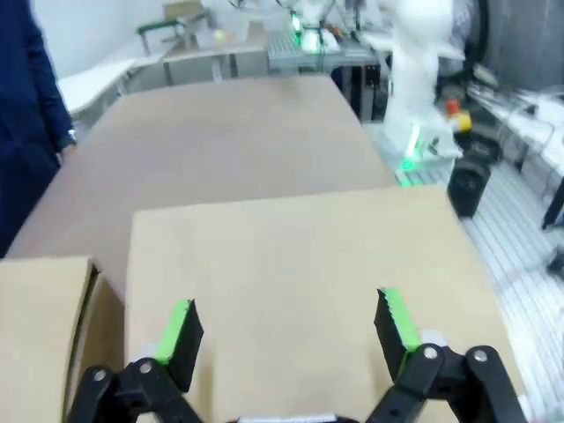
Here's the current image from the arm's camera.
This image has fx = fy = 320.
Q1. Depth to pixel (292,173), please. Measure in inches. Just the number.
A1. 18.1

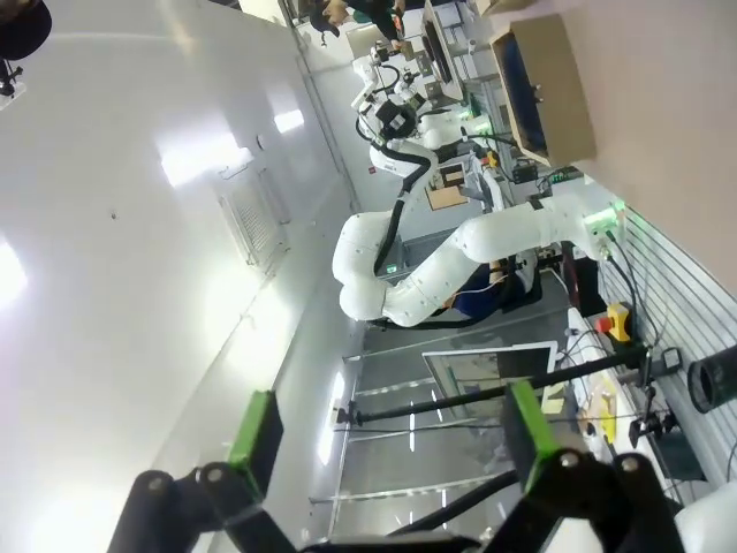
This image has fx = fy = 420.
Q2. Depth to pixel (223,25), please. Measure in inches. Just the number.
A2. 131.9

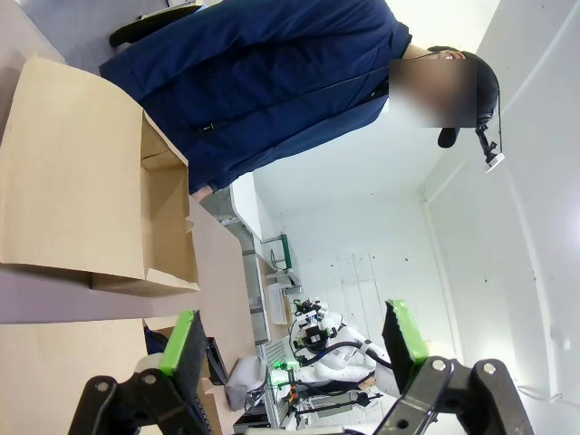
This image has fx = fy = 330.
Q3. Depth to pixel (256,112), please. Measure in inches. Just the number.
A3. 27.6

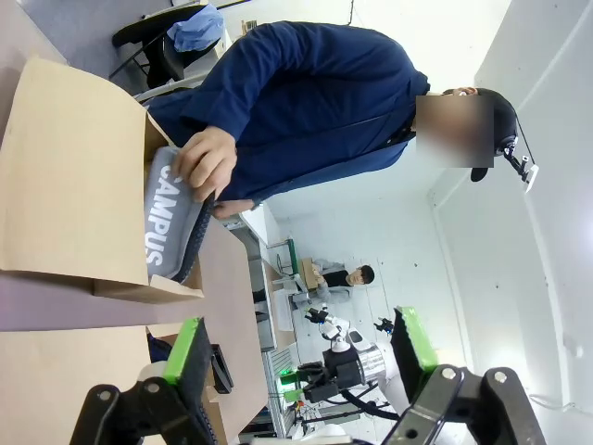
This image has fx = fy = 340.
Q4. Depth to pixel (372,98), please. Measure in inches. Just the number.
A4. 26.0

